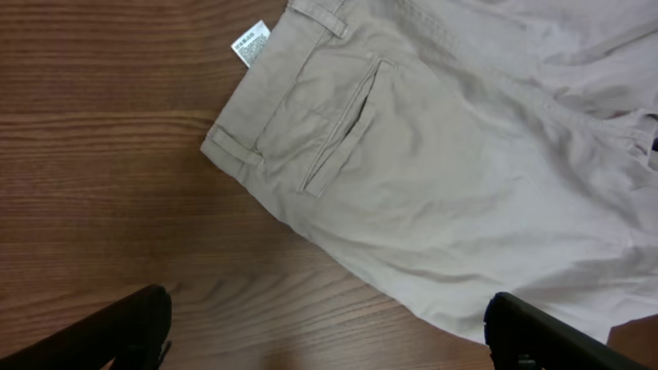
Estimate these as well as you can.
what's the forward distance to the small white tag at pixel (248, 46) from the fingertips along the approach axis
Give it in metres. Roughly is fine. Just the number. 0.26
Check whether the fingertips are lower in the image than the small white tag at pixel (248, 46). yes
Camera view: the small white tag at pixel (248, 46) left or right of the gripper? left
